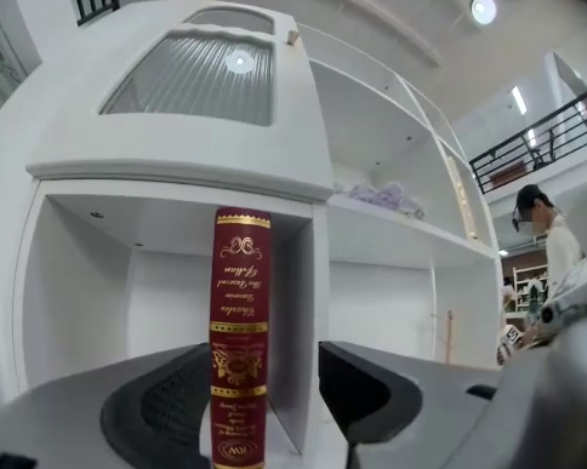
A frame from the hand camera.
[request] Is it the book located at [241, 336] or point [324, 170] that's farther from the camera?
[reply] Point [324, 170].
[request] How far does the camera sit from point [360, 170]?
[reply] 59.5 cm.
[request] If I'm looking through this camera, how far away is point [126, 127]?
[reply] 10.8 cm.
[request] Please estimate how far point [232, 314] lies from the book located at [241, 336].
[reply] 1.7 cm.
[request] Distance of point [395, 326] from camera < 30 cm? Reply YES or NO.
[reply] NO.
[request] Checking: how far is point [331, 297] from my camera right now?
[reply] 43.3 cm.
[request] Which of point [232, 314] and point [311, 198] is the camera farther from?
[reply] Point [311, 198].
